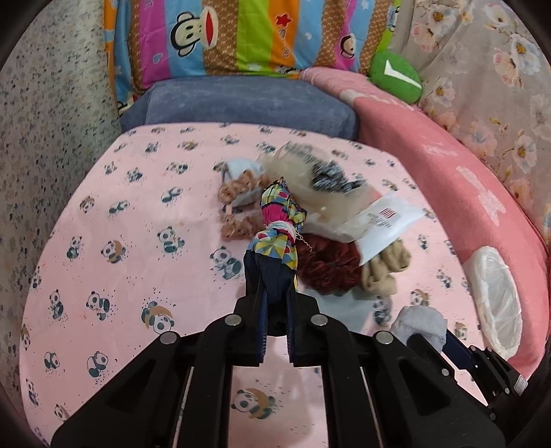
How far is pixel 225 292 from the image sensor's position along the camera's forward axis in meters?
0.20

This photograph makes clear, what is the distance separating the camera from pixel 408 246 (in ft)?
0.90

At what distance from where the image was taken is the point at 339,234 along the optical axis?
199mm

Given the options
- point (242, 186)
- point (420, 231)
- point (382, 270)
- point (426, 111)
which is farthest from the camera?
point (426, 111)

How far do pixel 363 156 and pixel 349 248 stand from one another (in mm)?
305

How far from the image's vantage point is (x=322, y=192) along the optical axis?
0.687 ft

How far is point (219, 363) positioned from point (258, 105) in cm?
61.6

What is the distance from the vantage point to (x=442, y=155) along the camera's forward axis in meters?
0.47

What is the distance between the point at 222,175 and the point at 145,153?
17.1 centimetres

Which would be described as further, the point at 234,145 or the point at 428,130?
the point at 428,130

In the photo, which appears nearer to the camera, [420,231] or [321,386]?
[321,386]

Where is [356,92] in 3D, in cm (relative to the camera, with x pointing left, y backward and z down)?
(-32.0, -68.6, -52.4)

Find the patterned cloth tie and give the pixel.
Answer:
[276,238]

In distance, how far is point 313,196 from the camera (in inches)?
8.36

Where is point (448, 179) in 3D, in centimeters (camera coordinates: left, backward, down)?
(-46.1, -41.9, -11.9)

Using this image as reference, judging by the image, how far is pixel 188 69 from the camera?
621 mm

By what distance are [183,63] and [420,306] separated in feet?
3.12

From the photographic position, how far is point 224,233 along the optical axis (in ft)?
0.72
